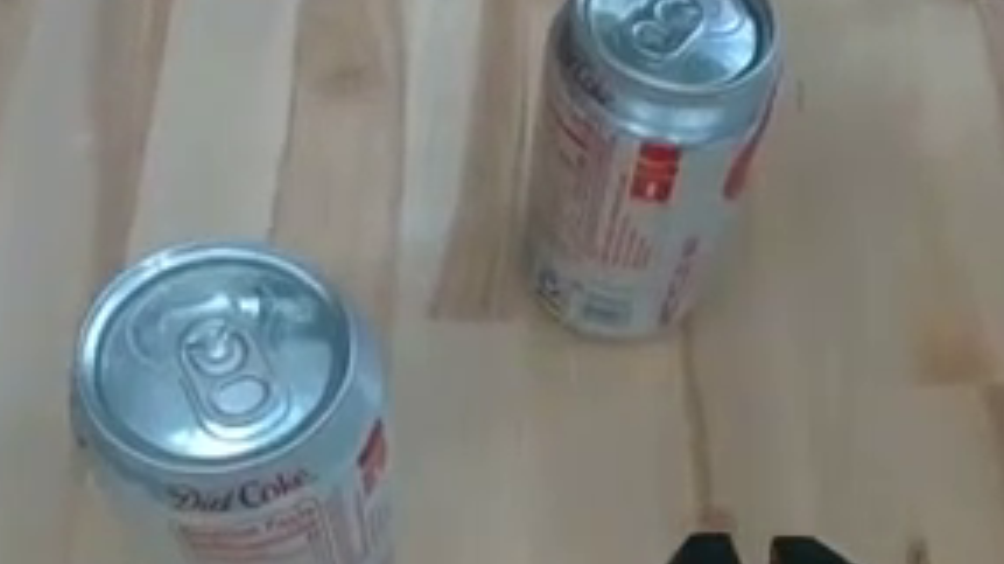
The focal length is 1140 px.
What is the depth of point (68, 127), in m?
0.387
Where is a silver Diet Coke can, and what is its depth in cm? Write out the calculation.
Pixel: (229, 387)
Opposite edges: (90, 451), (387, 436)
Apparent size = √((387 − 90)² + (451 − 436)²) = 297 px
Actual size ≈ 5.8 cm
Distance from the camera = focal length × actual size ÷ apparent size = 1140 × 5.8 ÷ 297 = 22.3 cm
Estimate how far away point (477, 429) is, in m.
0.364
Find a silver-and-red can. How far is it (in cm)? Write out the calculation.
Pixel: (662, 61)
Opposite edges: (540, 119), (749, 161)
Apparent size = √((749 − 540)² + (161 − 119)²) = 213 px
Actual size ≈ 5.9 cm
Distance from the camera = focal length × actual size ÷ apparent size = 1140 × 5.9 ÷ 213 = 31.6 cm
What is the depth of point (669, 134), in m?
0.293
